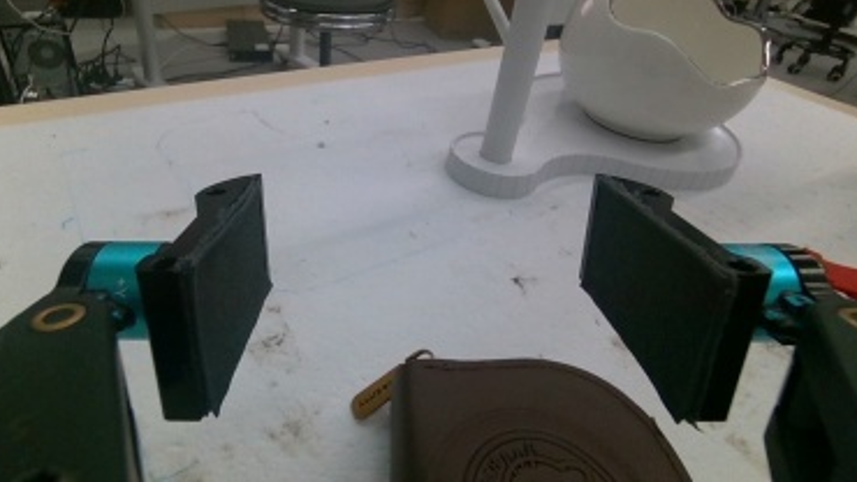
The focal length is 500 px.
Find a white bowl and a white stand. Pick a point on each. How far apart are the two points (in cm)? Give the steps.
White bowl: at (663, 61), depth ≈ 30.1 cm
White stand: at (499, 163), depth ≈ 30.8 cm
Difference across the image ≈ 11.6 cm
Depth difference = 30.8 - 30.1 = 0.7 cm
Total distance = sqrt(difference across the image^2 + depth difference^2) = sqrt(11.6^2 + 0.7^2) = 11.6 cm
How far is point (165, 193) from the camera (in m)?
0.267
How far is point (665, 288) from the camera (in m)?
0.082
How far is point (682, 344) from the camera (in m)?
0.079
